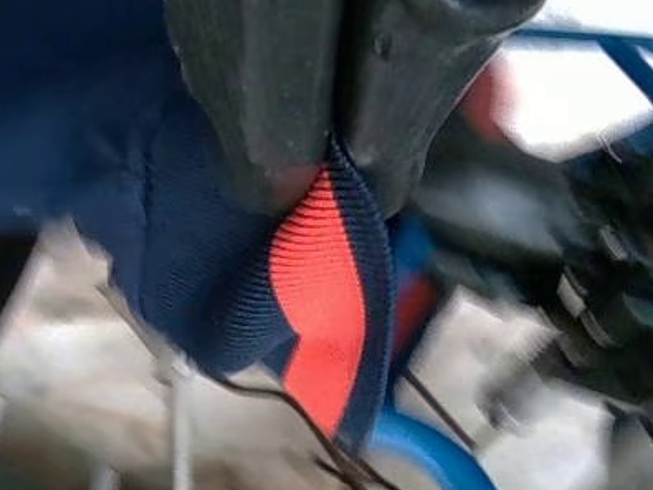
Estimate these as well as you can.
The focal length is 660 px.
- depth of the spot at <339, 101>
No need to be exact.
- The camera is 7 cm from the spot at <339, 101>.
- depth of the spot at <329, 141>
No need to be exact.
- The camera is 7 cm from the spot at <329, 141>.
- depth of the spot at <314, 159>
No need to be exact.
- The camera is 8 cm from the spot at <314, 159>.
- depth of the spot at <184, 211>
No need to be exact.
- The camera is 12 cm from the spot at <184, 211>.
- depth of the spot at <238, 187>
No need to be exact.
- The camera is 8 cm from the spot at <238, 187>.
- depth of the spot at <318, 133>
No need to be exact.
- The camera is 7 cm from the spot at <318, 133>.
